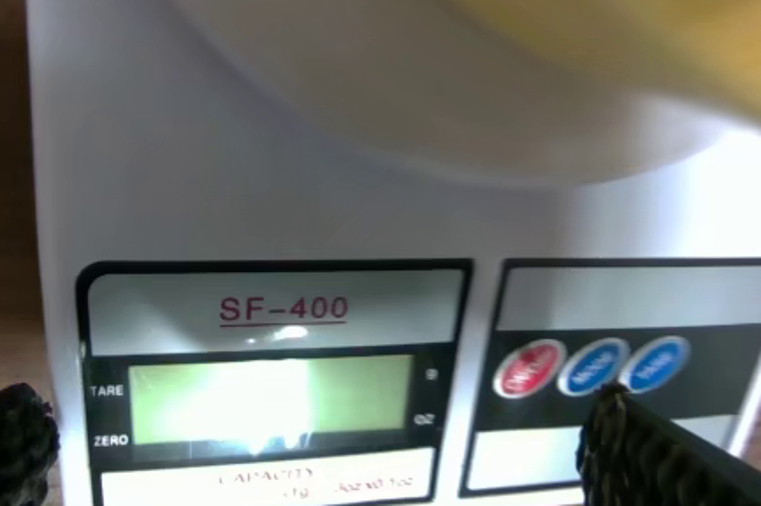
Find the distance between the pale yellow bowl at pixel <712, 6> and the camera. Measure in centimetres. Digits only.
8.2

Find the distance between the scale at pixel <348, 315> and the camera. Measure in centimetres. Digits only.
10.1

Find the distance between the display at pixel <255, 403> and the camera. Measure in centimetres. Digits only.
10.4

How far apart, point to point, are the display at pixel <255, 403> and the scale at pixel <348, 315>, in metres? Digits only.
0.024

